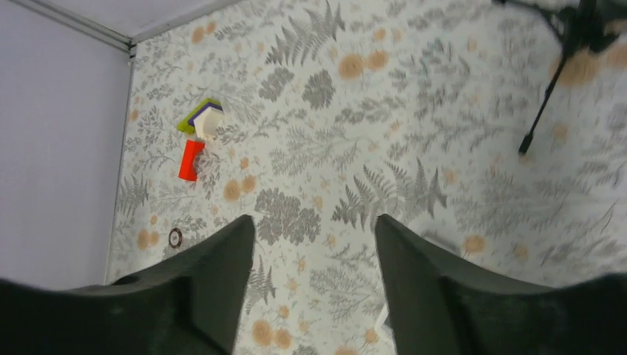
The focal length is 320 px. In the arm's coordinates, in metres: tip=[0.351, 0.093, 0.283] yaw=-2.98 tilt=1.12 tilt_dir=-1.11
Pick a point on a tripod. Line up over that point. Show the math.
Tripod: pixel (577, 24)
Where the gripper would land: (438, 228)
Gap right in the image ~ 0.141 m
Gap up in the image ~ 0.170 m
Image right, in the arm's axes = (cos(yaw), sin(yaw)) = (cos(-2.98), sin(-2.98)) = (-0.987, -0.161)
Image up, in the arm's axes = (-sin(yaw), cos(yaw)) = (0.161, -0.987)
Move = gap right * image right + gap up * image up = 0.141 * (-0.987, -0.161) + 0.170 * (0.161, -0.987) = (-0.112, -0.190) m
Target = tip + move = (0.351, 0.093) + (-0.112, -0.190) = (0.239, -0.097) m
Distance to move = sqrt((-0.112)**2 + (-0.190)**2) = 0.221 m
Lined up already (within 0.02 m)? 0.221 >= 0.02, so no
